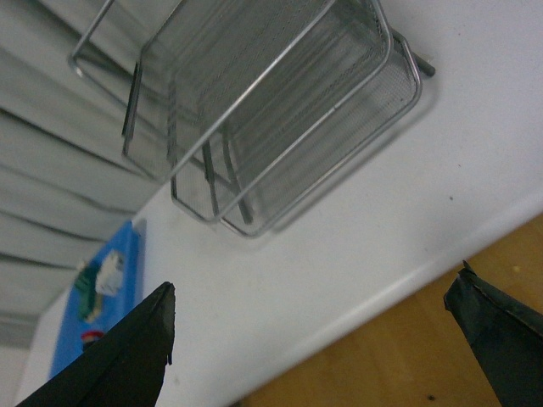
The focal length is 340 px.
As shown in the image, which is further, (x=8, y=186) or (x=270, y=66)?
(x=8, y=186)

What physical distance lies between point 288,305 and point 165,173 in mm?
187

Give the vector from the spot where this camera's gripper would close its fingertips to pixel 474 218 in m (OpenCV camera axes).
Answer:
(0.155, -0.014, 0.168)

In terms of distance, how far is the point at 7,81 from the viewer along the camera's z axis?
19.60 inches

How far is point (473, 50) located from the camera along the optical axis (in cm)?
33.9

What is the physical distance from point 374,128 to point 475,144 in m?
0.111

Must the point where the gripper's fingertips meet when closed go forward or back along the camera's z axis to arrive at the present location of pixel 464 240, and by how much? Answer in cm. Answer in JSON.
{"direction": "forward", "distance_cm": 16.7}

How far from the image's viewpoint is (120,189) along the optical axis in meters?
0.689

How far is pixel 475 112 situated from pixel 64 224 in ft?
2.478

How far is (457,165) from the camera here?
0.977 ft

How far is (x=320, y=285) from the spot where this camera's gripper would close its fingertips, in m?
0.254

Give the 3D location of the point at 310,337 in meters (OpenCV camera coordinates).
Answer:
(0.037, 0.127, 0.328)

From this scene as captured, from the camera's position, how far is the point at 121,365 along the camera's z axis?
71 mm

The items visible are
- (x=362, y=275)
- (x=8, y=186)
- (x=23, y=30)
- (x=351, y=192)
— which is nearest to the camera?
(x=362, y=275)

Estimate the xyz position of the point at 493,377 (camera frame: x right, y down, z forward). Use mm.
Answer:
(56, 43, 84)

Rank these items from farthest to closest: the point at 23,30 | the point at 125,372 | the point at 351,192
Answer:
the point at 23,30
the point at 351,192
the point at 125,372

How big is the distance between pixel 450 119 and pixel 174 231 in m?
0.466

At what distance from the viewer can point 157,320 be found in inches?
3.36

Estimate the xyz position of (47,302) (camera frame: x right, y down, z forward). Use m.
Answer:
(-0.589, 0.248, 0.877)

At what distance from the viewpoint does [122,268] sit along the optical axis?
63.6cm

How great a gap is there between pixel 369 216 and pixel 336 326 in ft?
0.364

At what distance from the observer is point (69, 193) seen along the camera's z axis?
2.160 ft

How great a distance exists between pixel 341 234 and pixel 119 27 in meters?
0.439

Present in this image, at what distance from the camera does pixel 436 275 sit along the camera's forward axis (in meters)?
0.277

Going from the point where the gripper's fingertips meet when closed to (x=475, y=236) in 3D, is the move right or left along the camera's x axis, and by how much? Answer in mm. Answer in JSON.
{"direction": "right", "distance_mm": 152}

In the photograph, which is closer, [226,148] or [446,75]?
[446,75]

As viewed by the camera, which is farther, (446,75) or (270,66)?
(446,75)
